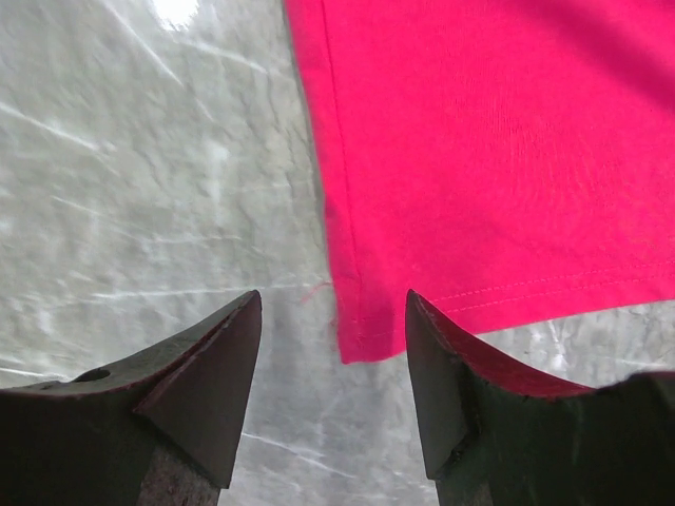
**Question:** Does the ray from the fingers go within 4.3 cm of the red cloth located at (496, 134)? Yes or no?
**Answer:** No

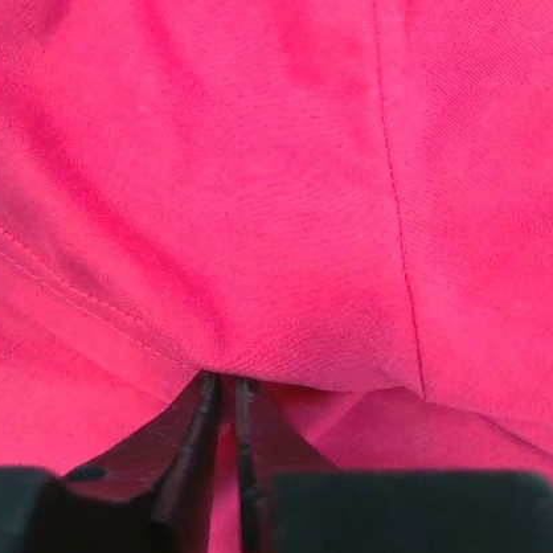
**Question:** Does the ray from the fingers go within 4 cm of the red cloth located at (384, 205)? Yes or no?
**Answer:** No

